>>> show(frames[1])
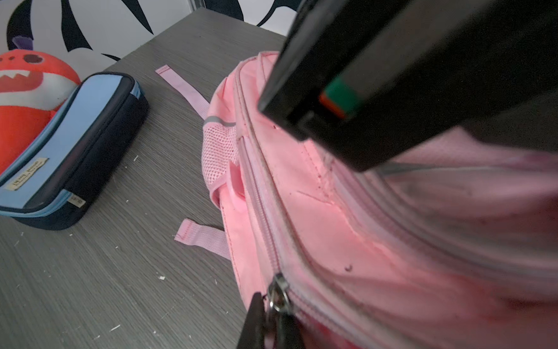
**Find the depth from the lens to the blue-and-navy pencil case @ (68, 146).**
Depth: 26.4cm.

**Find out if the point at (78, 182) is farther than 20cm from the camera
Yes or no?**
Yes.

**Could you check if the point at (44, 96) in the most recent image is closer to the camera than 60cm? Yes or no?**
Yes.

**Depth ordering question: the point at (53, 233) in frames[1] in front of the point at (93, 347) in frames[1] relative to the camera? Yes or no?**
No.

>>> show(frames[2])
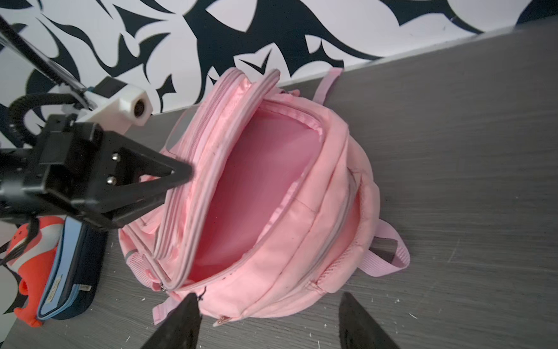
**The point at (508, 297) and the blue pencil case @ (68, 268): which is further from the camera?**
The blue pencil case @ (68, 268) is further away.

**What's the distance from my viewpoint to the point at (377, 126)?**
It's 35.6cm away.

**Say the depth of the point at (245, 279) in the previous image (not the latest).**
It's roughly 17.6cm from the lens.

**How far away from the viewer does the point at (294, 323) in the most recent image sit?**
I'd say 26.8cm.

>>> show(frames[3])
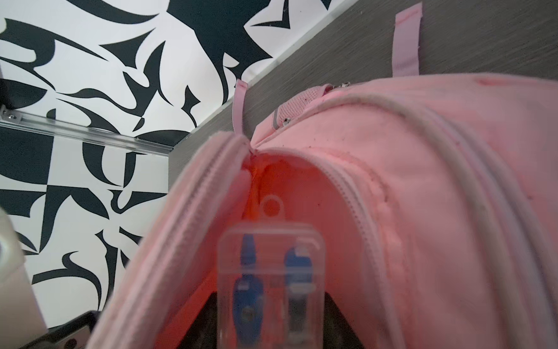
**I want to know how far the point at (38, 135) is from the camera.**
Maybe 53.4cm.

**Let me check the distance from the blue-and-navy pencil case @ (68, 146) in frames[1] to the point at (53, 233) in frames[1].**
approx 10.7cm

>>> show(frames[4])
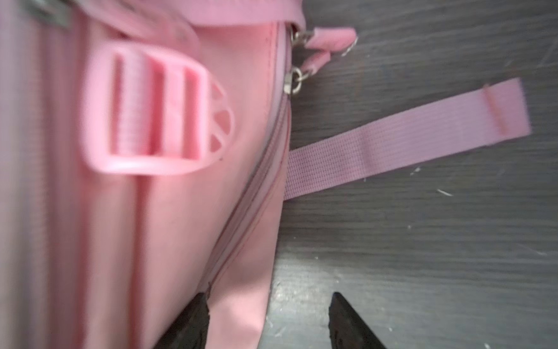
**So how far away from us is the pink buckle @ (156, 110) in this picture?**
Approximately 5.9cm.

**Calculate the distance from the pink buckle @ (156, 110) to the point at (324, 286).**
Looks like 12.2cm.

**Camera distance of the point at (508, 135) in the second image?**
The point at (508, 135) in the second image sits about 27.7cm away.

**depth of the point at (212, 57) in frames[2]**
It's roughly 50.1cm from the lens.

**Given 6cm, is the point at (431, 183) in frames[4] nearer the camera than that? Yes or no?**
No.

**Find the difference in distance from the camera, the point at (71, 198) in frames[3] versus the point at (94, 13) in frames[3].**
The point at (71, 198) in frames[3] is 23.9cm farther back.

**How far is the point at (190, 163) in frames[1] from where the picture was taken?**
It's about 30.6cm away.

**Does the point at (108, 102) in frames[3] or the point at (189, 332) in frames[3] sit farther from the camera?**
The point at (108, 102) in frames[3], I'd say.

